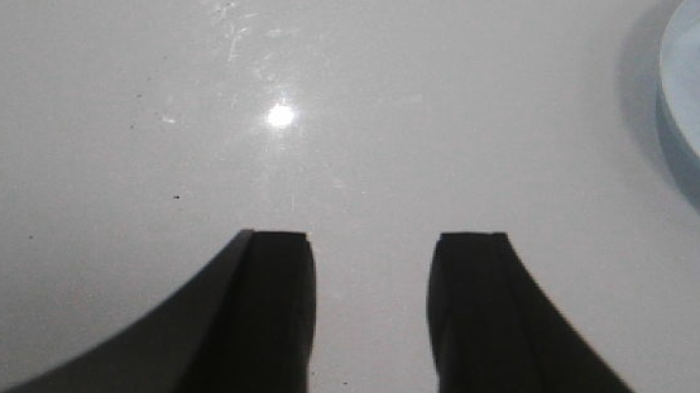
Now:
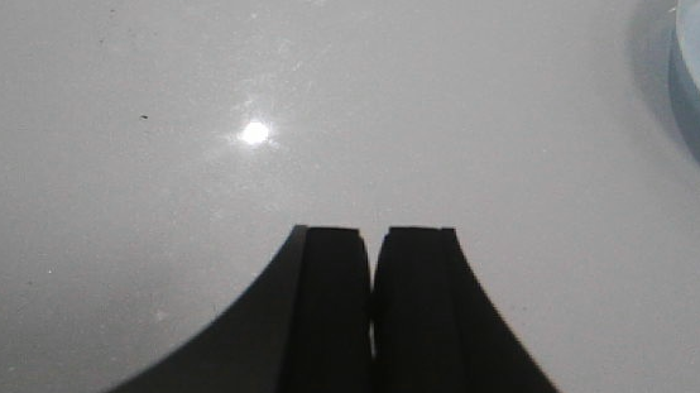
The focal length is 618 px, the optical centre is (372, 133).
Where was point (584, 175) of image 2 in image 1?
[576, 214]
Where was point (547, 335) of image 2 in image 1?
hidden
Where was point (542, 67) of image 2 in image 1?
[537, 110]
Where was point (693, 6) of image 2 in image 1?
[680, 38]
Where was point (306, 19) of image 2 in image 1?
[318, 79]
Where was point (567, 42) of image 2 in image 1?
[560, 83]
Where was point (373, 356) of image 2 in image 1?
on the gripper
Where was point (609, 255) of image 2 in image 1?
[599, 290]
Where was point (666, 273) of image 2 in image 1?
[651, 304]
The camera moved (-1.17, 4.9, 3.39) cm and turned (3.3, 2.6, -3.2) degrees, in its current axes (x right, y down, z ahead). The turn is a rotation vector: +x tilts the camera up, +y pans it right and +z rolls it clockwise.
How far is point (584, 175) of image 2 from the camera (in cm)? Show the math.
Match in image 1: (576, 214)
Lens distortion: small
Without the rotation = (576, 214) rotated by (-3.3, -2.6, 3.2) degrees = (541, 260)
Disparity in y = 260 − 175 = 85 px
Pixels from centre = 260 − 133 = 127 px
Depth = (focal length × move down − pixels from centre × move ahead) / disparity = (618 × 4.9 − 127 × 3.39) / 85 = (3028.2 − 430.53) / 85 = 2597.67 / 85 = 30.6 cm
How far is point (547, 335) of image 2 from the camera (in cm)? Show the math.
Match in image 1: hidden, so can't triangulate
Depth by eye ≈ 26.4 cm
